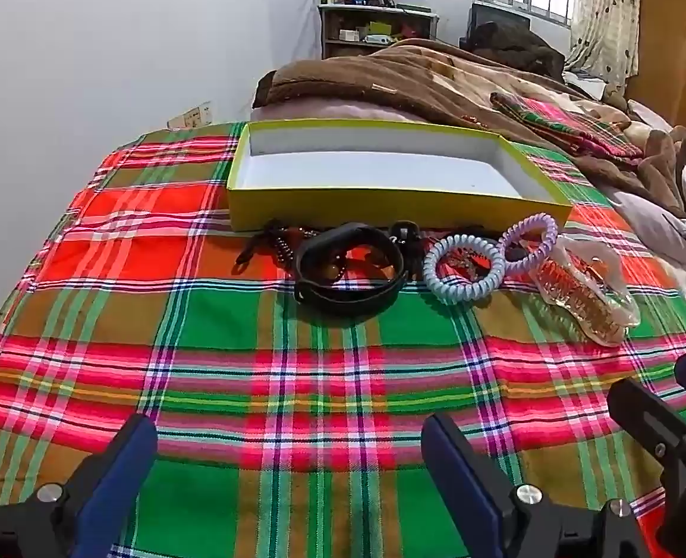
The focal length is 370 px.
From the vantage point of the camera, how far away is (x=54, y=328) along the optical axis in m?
0.173

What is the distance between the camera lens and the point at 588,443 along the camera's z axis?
0.147 m

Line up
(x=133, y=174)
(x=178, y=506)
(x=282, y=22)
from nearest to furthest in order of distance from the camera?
(x=178, y=506) < (x=133, y=174) < (x=282, y=22)

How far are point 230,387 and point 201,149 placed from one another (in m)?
0.302

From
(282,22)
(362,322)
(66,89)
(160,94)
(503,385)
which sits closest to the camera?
(503,385)

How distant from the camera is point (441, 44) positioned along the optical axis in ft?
4.977

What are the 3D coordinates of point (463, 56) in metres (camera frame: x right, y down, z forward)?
(0.639, -1.113, 1.522)

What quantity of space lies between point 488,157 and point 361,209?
0.221 metres

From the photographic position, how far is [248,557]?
0.104 meters

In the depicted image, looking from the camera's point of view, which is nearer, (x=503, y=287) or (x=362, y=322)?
(x=362, y=322)

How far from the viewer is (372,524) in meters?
0.120

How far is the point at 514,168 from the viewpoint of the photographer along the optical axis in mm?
347

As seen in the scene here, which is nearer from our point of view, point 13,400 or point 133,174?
point 13,400

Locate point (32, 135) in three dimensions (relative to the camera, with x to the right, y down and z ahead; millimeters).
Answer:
(-707, -372, 584)

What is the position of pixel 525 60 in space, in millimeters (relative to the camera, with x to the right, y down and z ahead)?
(1195, -1377, 1793)

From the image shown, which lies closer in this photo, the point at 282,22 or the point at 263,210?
the point at 263,210

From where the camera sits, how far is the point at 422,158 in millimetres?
364

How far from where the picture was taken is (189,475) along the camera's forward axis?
0.125 m

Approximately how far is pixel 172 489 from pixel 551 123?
870 mm

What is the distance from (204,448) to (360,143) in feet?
1.055

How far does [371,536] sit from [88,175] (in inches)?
41.69

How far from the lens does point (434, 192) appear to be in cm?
24.5

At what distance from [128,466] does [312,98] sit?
23.00 inches
